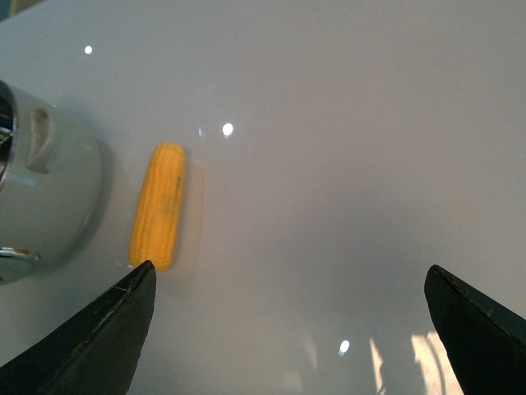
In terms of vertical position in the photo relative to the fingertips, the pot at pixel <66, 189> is further up.
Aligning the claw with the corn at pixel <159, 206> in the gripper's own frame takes 12.9 cm to the left and 12.5 cm down.
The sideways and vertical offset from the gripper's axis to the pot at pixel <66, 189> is 24.5 cm to the left and 11.3 cm down.
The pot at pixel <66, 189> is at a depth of 38.9 cm.
